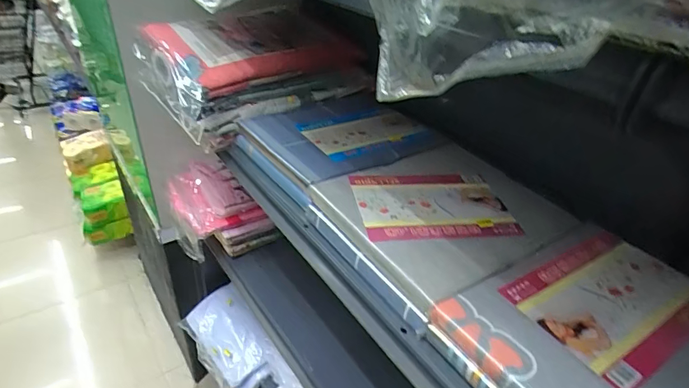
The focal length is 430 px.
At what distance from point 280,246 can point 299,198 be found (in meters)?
0.418

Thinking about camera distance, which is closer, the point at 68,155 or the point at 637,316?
the point at 637,316

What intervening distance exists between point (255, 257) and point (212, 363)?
40.6cm

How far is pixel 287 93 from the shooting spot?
835 mm

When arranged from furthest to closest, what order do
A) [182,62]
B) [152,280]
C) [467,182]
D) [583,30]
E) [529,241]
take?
[152,280], [182,62], [467,182], [529,241], [583,30]

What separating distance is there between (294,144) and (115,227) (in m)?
1.791

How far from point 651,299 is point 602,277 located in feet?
0.157

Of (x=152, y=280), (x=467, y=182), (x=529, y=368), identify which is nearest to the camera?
(x=529, y=368)

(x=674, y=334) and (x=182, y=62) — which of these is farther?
(x=182, y=62)

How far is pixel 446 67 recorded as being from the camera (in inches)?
8.80

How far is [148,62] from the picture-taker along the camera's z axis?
0.842m

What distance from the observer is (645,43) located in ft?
0.647

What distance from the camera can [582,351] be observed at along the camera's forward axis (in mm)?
395

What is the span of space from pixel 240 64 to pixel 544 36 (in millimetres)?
671

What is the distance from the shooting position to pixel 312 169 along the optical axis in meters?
0.627

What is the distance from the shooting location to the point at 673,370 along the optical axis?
38.6 cm

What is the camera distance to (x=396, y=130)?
759 millimetres

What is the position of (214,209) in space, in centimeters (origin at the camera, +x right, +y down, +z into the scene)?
(-30.9, 3.8, 102.8)

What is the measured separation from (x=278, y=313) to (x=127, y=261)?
1.611 m

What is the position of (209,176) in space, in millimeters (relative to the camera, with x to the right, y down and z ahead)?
(-346, -44, 1105)

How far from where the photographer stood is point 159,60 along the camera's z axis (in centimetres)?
80.8

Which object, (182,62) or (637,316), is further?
(182,62)

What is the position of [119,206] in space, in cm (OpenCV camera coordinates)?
(-111.1, 5.9, 213.6)
